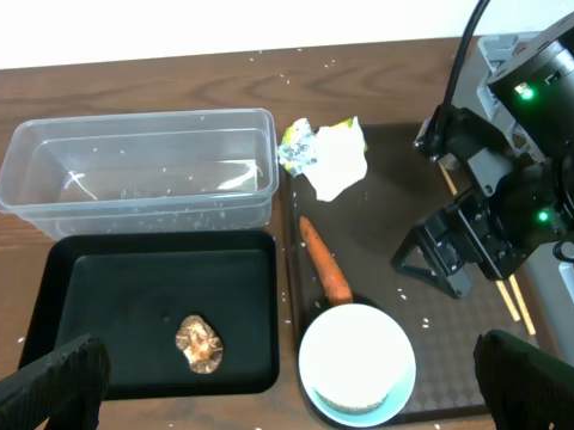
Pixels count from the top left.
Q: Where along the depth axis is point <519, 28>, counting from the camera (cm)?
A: around 72.0 cm
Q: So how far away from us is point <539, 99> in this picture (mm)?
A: around 212 mm
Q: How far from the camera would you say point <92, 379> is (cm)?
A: around 8.9 cm
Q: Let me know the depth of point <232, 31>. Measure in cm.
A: around 66.3 cm
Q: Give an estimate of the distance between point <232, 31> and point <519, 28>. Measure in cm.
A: around 53.7 cm
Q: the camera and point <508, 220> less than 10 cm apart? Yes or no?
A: no
